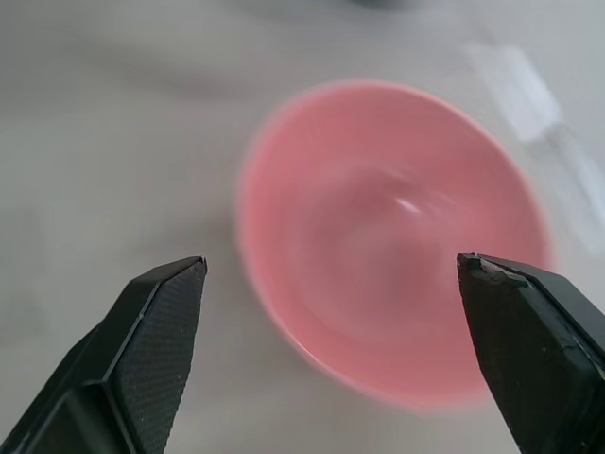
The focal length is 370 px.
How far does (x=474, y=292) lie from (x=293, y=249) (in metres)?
0.098

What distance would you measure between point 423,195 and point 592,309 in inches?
5.81

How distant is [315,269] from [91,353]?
0.125 metres

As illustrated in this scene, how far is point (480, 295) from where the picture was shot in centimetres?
8.5

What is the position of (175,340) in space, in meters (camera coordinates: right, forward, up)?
(-0.026, 0.080, -0.024)

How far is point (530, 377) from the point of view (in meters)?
0.069

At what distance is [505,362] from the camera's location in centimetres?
7.7

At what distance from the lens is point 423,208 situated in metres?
0.206

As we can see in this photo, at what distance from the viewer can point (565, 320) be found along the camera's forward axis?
64mm

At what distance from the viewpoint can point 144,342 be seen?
0.065 meters

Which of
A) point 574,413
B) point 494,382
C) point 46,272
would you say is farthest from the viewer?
point 46,272

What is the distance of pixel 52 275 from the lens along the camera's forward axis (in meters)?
0.166

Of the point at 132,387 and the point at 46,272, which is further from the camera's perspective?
the point at 46,272

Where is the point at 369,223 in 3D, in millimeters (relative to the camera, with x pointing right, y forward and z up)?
(38, 198, 2)

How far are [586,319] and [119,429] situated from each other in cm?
8.0

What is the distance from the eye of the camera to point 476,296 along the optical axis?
0.088m

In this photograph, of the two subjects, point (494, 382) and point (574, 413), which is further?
point (494, 382)

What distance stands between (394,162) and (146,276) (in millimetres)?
156

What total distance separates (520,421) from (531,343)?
0.051ft

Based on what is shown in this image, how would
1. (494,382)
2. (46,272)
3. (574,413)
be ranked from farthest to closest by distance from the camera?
(46,272), (494,382), (574,413)

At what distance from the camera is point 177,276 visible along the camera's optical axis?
8.3 cm

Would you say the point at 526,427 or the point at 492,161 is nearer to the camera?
the point at 526,427

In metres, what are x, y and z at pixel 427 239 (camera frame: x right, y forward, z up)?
(0.070, 0.201, -0.007)
